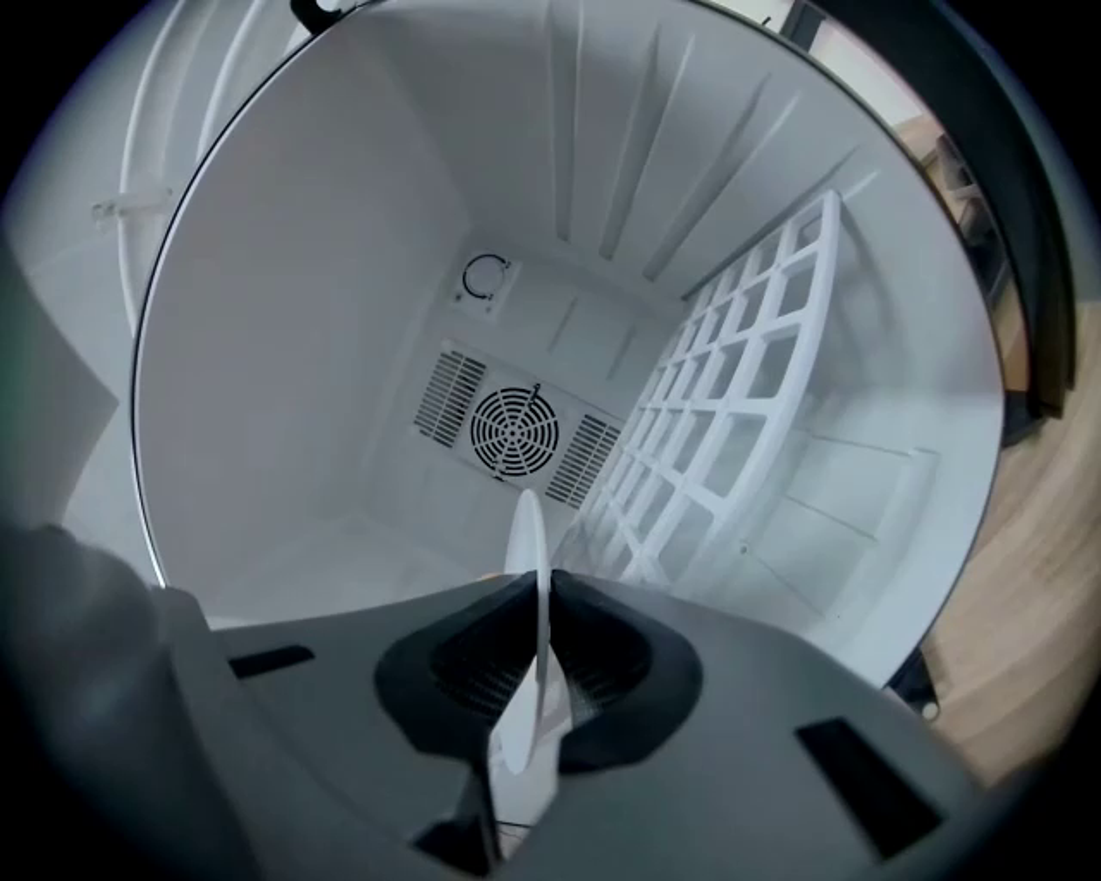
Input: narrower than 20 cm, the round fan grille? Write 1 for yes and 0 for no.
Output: 1
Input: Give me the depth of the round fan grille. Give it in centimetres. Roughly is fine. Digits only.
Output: 23
